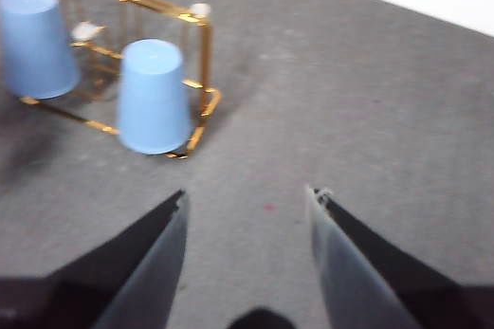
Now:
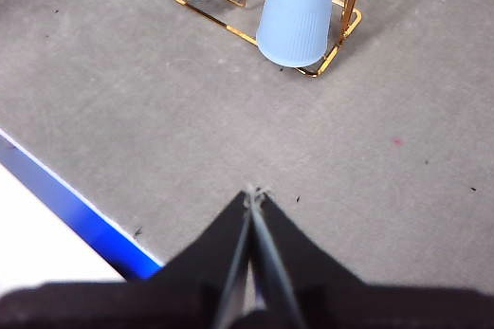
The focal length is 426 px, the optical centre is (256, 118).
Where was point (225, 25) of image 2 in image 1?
[83, 120]
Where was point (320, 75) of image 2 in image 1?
[188, 155]
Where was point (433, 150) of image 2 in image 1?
[301, 209]
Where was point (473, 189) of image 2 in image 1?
hidden
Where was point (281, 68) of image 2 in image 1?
[148, 156]
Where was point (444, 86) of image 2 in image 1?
[300, 148]
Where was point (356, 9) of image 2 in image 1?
[212, 89]
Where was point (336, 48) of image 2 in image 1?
[199, 128]
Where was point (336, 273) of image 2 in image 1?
on the gripper
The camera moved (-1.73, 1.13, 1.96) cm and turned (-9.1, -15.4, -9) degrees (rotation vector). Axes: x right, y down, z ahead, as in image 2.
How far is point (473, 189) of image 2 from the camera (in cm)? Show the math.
Same point in image 1: hidden, so can't triangulate
Depth ~ 45.4 cm
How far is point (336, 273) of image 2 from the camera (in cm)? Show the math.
Same point in image 1: it moves with the camera, so can't triangulate
Depth ~ 8.4 cm
